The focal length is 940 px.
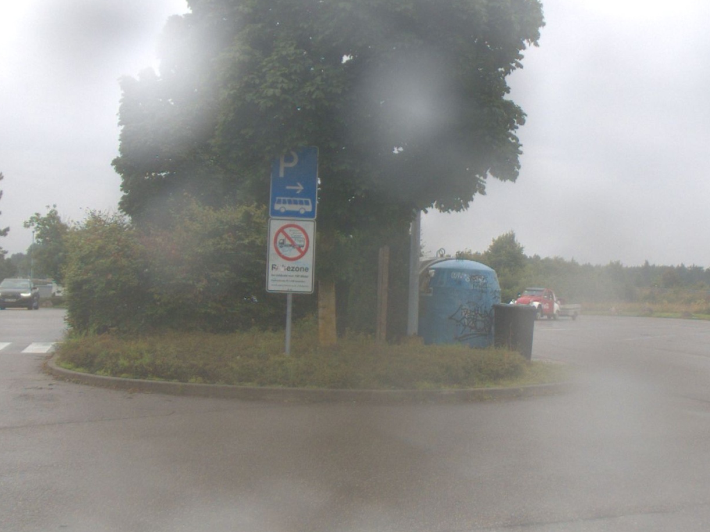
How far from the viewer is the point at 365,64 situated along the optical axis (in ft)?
37.7

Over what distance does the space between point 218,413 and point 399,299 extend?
24.7ft

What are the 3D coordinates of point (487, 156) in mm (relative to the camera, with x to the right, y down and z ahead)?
(1622, -1276, 11433)

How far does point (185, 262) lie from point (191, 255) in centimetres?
18

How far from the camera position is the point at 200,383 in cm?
1119

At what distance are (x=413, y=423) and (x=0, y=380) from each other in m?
5.81

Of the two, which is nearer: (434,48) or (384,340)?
(434,48)

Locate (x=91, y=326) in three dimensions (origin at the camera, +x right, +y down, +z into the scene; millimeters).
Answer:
(-4264, 942, 15354)

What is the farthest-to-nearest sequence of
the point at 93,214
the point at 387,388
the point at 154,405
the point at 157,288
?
1. the point at 93,214
2. the point at 157,288
3. the point at 387,388
4. the point at 154,405

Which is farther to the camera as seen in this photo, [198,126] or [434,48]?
[198,126]

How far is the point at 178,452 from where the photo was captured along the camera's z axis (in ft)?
25.1

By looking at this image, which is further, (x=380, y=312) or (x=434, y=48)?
(x=380, y=312)

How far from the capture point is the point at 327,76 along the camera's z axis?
1139cm

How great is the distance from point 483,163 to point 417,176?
90 centimetres

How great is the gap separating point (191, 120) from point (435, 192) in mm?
10113

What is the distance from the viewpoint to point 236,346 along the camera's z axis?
1305 cm

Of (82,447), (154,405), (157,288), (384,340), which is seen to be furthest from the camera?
(157,288)

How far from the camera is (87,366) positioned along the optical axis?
41.2 ft

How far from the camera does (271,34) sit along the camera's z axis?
12036 mm

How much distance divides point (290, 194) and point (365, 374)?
243cm

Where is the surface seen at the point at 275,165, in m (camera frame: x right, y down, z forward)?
(-1.01, -1.22, 11.96)

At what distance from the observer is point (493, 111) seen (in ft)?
37.1

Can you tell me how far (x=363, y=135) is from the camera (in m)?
11.7
